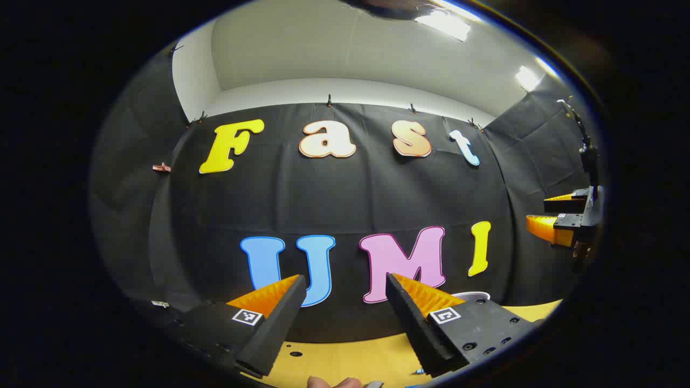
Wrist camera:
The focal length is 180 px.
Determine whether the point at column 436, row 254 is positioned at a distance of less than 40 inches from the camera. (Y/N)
Y
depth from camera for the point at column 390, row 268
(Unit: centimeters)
49.4
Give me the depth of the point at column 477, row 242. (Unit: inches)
22.3
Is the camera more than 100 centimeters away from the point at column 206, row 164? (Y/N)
N
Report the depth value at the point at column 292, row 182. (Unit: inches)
21.1
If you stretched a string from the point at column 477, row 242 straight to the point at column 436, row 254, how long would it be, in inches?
10.2
